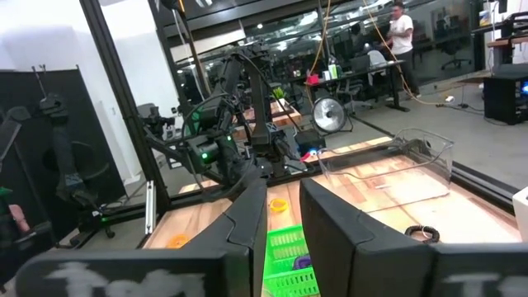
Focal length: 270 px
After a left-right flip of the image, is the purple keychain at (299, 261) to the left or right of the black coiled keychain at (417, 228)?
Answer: right
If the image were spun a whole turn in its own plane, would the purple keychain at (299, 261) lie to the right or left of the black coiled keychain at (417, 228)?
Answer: left
